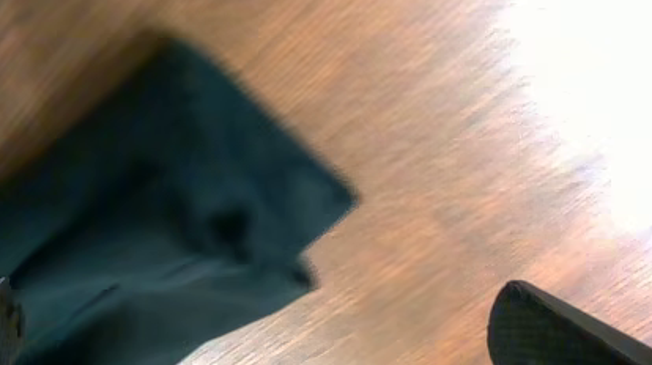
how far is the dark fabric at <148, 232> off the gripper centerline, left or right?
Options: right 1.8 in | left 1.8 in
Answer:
left 1.8 in
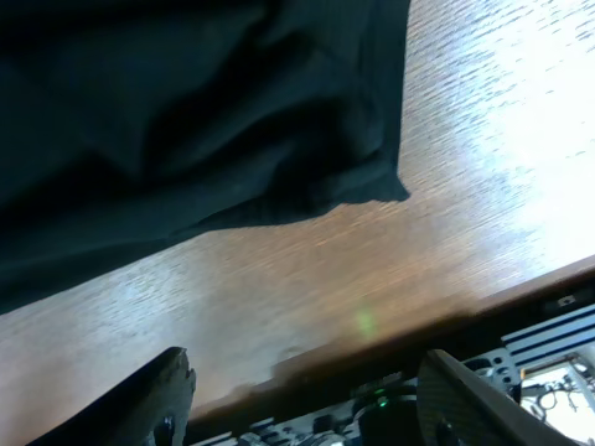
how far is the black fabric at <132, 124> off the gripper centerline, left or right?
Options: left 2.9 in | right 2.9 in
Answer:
left 2.9 in
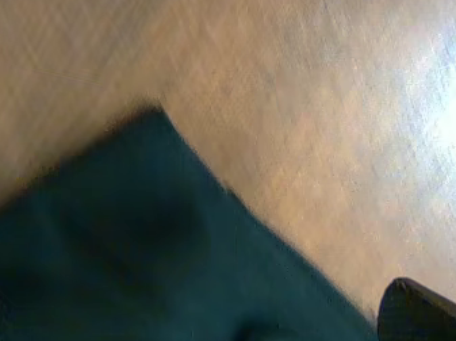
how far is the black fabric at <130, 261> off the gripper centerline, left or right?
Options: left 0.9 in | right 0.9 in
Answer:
left 0.9 in
